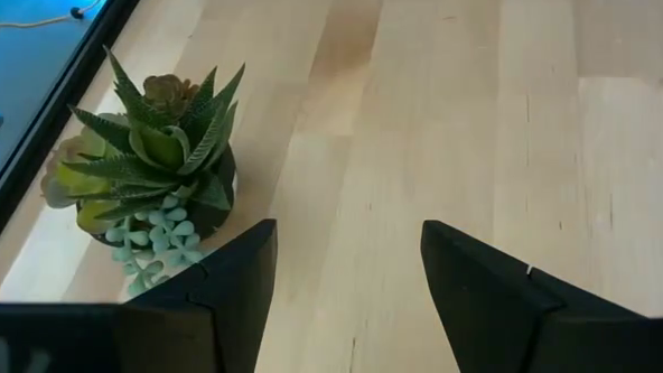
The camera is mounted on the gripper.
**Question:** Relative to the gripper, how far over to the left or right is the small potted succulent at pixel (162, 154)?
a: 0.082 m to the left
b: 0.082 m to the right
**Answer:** a

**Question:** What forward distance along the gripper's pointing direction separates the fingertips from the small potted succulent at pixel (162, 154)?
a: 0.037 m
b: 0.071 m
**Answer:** b

